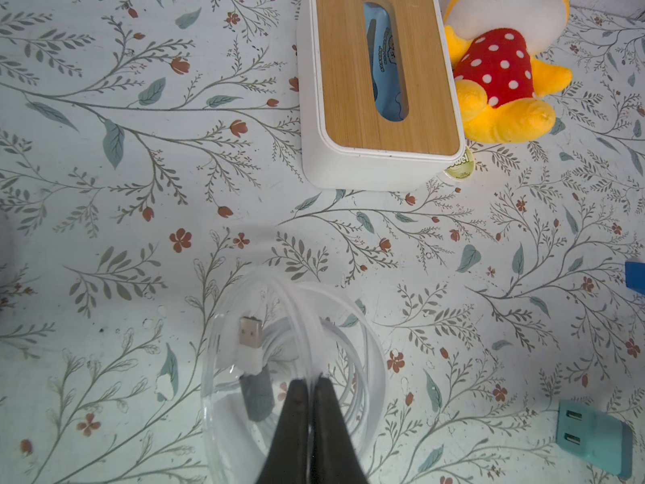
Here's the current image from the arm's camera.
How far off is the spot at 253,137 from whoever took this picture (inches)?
I'd say 9.2 inches.
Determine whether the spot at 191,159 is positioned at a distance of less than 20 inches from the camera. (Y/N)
Y
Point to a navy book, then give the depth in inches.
I don't see any navy book in this image.
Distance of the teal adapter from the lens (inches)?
I'd estimate 9.1 inches.
